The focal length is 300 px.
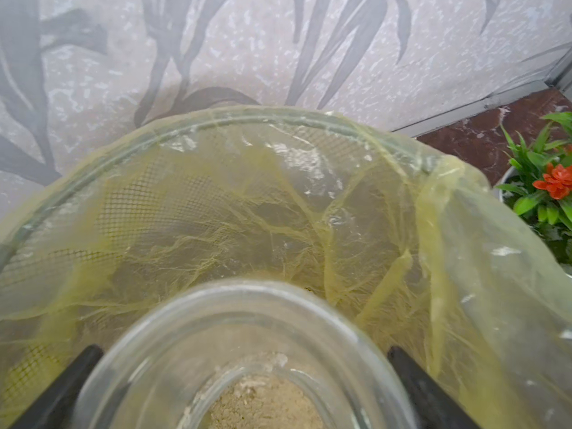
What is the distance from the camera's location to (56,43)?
215 millimetres

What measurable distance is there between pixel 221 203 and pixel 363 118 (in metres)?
0.34

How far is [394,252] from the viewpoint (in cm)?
19.5

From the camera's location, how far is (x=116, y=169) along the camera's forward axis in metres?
0.15

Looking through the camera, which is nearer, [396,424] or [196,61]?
[396,424]

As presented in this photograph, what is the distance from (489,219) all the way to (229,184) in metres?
0.13

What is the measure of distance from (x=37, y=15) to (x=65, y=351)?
21.9 cm

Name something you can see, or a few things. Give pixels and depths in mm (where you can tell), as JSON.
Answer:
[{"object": "yellow bag", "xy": [245, 117], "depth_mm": 161}, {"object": "wide clear jar", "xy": [245, 327]}]

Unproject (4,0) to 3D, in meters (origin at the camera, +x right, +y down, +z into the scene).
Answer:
(-0.193, -0.138, 0.180)

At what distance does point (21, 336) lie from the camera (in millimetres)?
141

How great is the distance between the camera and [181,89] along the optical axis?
29.8cm

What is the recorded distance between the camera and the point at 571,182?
0.29 m

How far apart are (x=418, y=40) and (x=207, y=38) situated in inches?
10.58

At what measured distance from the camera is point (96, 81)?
0.25 m

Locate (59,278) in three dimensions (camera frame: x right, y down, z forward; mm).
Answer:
(-122, 32, 153)

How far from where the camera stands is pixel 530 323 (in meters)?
0.12

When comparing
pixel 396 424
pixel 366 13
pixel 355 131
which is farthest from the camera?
pixel 366 13

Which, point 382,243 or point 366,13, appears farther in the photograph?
point 366,13
